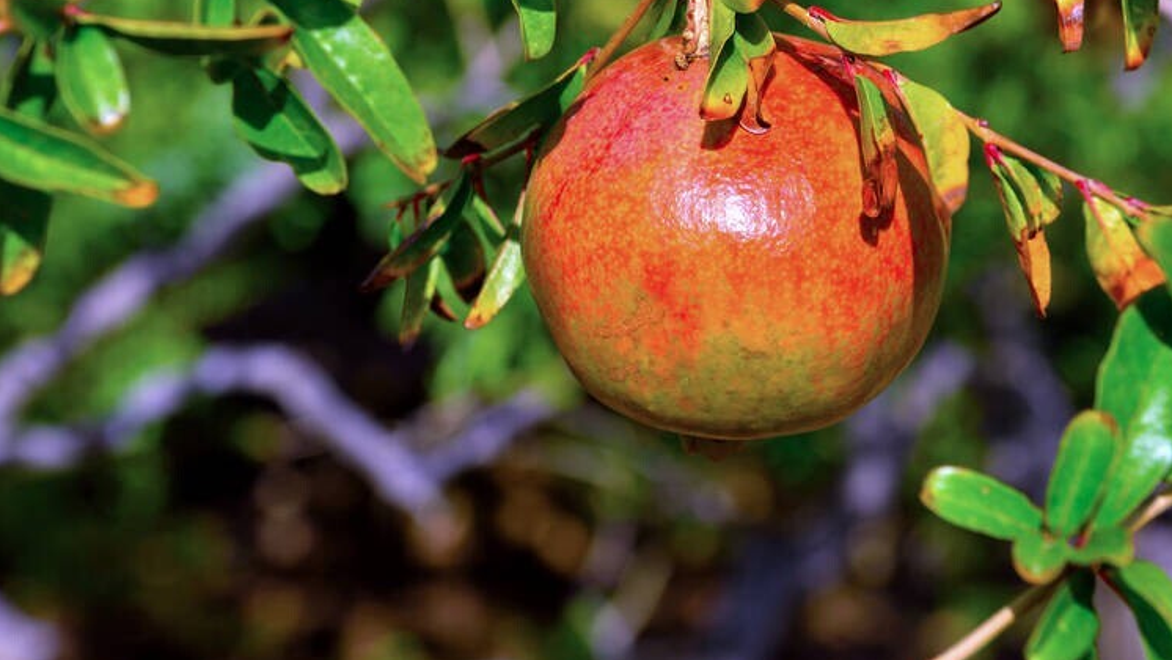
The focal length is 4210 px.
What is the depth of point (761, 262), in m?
0.774
